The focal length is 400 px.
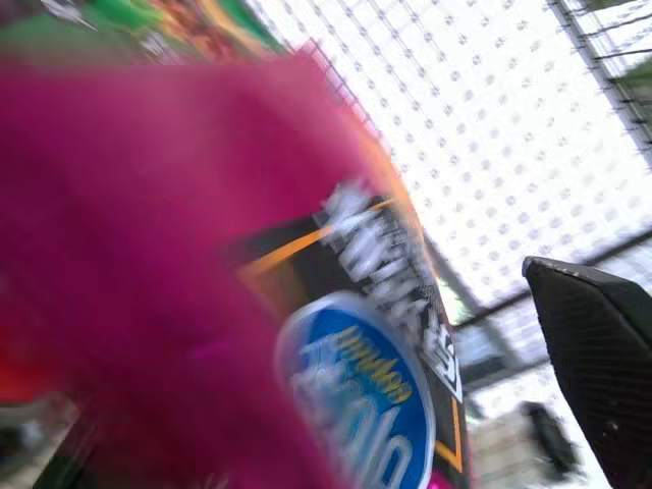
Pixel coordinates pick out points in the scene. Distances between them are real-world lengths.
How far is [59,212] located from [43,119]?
0.013 m

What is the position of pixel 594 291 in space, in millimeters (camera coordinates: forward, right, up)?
(73, 50, -9)

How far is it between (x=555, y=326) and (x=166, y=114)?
8.6cm

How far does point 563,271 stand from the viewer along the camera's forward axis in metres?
0.084

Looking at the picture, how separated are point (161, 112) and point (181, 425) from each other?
0.166ft

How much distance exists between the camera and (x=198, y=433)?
0.067m

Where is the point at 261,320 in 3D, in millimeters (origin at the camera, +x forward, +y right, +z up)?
(72, -10, -14)

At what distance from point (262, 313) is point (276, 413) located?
1.8 centimetres

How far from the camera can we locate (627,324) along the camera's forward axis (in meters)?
0.065

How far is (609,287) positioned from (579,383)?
19 mm

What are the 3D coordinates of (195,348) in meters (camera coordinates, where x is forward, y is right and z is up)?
(0.061, -0.019, -0.016)

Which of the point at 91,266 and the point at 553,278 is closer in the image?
the point at 91,266

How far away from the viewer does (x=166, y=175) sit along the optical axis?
6.3cm

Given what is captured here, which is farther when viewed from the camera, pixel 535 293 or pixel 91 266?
pixel 535 293

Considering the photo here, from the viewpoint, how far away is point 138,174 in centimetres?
6.1

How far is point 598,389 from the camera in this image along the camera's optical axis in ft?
0.230

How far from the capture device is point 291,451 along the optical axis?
8.2 centimetres

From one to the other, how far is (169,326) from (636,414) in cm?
7.4

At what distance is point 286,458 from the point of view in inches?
3.16

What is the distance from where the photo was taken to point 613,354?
0.219 feet
